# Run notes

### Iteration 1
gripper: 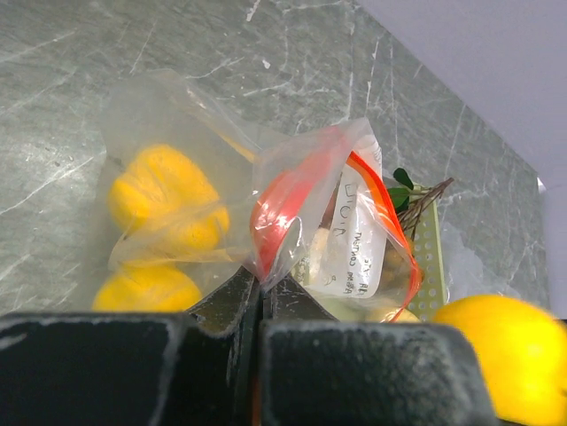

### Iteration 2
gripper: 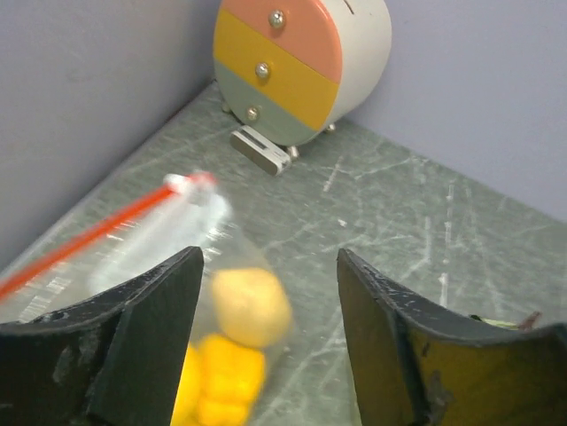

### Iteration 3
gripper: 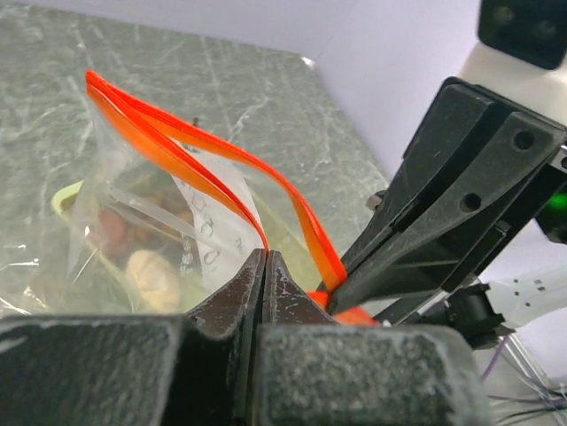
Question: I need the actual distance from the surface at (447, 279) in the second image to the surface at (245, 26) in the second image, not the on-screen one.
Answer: 0.483 m

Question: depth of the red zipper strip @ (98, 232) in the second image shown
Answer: 0.432 m

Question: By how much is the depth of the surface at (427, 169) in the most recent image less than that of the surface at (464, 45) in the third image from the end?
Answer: 0.493 m

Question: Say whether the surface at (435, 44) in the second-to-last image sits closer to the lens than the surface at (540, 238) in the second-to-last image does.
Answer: Yes

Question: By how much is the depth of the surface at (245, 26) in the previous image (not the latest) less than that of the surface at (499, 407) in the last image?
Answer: 0.261 m

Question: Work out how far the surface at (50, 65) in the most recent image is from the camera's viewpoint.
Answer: 0.520 m

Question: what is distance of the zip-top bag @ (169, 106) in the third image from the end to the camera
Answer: 0.370 m

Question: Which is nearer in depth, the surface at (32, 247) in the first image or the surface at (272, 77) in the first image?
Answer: The surface at (32, 247) in the first image

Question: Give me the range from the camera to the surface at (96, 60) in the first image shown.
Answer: 0.339 m

